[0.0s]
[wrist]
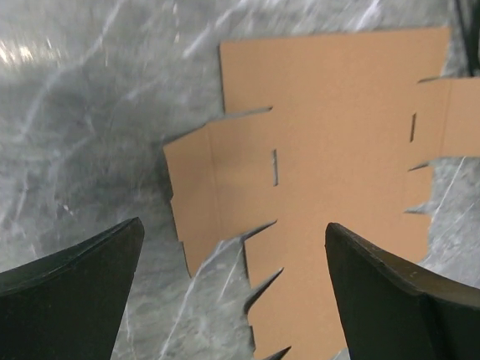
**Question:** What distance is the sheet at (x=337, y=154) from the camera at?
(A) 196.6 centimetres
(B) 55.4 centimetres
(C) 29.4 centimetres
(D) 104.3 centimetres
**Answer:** C

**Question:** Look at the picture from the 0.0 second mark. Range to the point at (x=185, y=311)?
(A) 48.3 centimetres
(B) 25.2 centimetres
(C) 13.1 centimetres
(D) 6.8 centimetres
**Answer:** B

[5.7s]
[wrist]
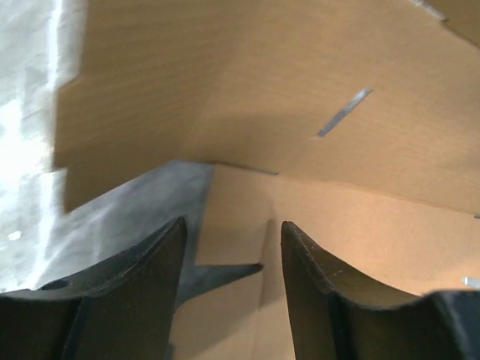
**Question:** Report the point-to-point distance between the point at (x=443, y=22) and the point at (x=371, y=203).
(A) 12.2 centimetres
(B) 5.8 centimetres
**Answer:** A

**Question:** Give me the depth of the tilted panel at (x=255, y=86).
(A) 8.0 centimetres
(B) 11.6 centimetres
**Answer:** B

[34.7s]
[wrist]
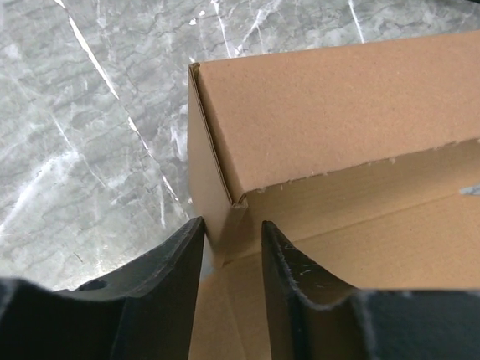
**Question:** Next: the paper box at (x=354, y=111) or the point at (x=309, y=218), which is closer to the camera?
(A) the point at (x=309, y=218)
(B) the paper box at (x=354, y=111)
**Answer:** B

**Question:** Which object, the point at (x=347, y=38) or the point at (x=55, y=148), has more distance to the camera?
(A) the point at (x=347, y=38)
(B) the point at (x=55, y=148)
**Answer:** A

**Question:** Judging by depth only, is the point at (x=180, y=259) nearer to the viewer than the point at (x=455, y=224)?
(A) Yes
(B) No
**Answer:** A

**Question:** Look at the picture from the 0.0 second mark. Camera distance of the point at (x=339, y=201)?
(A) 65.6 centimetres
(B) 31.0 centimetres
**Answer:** B

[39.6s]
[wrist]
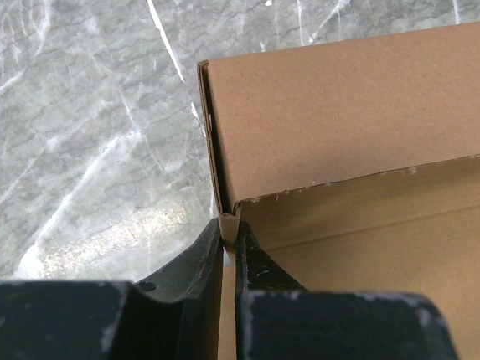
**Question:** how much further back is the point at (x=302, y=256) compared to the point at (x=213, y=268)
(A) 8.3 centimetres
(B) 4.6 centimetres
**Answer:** A

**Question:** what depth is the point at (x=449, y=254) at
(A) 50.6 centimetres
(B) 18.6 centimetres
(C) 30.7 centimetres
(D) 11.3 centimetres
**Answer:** B

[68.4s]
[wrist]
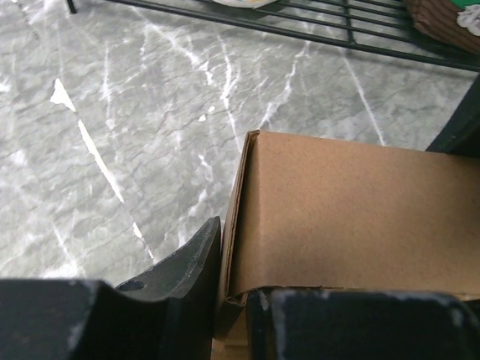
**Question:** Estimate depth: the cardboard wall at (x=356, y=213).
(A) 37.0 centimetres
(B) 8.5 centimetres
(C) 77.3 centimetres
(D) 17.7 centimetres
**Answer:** B

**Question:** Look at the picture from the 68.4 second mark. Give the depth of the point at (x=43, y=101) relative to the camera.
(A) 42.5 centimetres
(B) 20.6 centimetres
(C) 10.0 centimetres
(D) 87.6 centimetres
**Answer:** B

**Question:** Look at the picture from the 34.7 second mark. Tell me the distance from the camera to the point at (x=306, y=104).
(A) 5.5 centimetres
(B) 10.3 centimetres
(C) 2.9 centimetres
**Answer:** B

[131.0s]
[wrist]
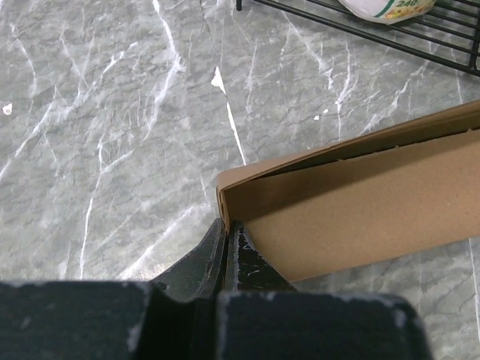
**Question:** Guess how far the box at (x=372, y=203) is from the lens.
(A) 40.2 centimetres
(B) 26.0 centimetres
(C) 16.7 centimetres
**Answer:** C

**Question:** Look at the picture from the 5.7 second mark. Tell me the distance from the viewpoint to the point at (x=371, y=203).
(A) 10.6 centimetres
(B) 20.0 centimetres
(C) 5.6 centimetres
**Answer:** B

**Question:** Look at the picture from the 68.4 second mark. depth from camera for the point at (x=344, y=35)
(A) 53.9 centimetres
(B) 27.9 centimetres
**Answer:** B

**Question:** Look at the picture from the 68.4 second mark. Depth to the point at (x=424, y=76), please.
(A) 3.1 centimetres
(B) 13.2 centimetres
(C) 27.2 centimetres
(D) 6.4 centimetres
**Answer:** C

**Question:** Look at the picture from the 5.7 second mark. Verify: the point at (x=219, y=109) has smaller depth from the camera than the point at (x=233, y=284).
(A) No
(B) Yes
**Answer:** B

